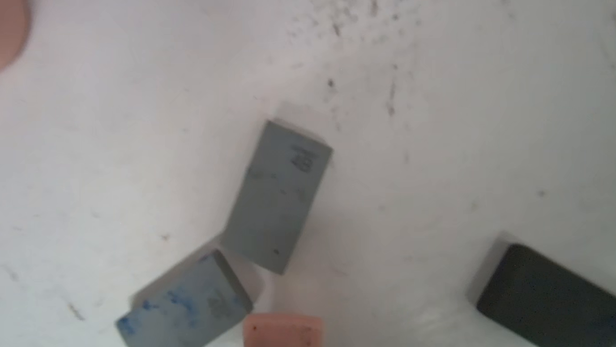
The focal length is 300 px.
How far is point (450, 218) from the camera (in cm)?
10.5
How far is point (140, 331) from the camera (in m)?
0.108
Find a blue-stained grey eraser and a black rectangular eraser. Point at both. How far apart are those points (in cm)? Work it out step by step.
Blue-stained grey eraser: at (203, 303), depth ~ 10.6 cm
Black rectangular eraser: at (549, 305), depth ~ 9.5 cm
Gap across the image ~ 11.2 cm
Depth gap = 10.6 - 9.5 = 1.1 cm
Straight-line distance = sqrt(gap across the image**2 + depth gap**2) = sqrt(11.2**2 + 1.1**2) = 11.3 cm
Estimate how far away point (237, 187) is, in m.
0.112
